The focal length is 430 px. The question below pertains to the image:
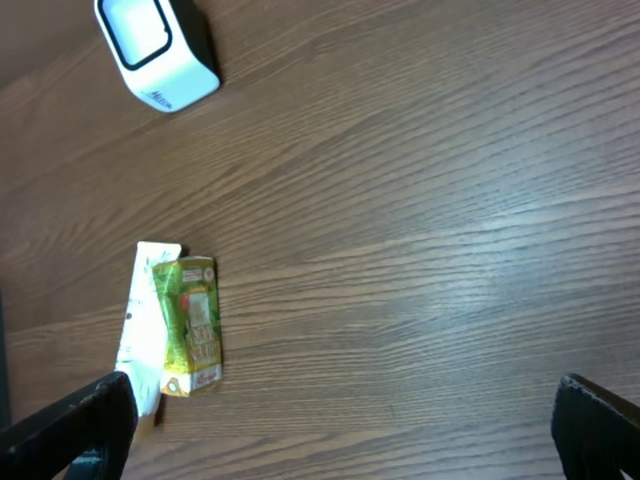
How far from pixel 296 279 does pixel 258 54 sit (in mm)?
250

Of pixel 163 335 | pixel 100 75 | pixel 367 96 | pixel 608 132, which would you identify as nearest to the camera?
pixel 608 132

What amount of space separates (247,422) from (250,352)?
0.07 meters

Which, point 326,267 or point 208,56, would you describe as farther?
point 208,56

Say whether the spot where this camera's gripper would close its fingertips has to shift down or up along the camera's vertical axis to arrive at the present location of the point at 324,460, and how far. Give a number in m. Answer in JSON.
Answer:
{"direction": "down", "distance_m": 0.172}

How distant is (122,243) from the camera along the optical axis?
54.8 centimetres

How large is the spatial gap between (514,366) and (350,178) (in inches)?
8.57

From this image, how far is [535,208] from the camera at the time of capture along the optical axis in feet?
1.11

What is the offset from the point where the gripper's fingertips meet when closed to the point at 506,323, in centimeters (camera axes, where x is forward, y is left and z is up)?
(24.7, -14.6, -3.3)

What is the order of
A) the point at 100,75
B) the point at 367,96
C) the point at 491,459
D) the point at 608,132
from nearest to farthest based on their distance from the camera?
the point at 608,132
the point at 491,459
the point at 367,96
the point at 100,75

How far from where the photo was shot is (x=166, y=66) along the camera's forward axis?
0.45m

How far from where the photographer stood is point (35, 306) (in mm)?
615

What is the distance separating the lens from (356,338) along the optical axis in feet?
1.31

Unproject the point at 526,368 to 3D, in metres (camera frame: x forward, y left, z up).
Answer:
(0.332, -0.163, -0.102)

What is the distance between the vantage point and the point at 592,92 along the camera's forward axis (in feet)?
1.07

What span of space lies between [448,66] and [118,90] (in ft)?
1.40

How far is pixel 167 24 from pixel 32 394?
1.686ft

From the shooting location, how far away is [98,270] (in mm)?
564

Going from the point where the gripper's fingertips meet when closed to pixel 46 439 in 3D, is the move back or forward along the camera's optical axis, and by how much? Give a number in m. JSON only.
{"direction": "back", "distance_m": 0.024}

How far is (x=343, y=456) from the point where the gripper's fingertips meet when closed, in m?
0.34

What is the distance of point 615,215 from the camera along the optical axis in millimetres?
312

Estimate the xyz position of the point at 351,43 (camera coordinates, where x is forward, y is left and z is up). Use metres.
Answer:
(0.424, -0.032, 0.194)

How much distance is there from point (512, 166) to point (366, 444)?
275 millimetres

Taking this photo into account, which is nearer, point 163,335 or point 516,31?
point 516,31

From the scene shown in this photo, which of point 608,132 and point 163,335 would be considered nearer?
point 608,132

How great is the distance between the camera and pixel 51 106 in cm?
63.5

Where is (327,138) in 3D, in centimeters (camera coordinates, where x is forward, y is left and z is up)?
(42.8, -0.8, 10.1)
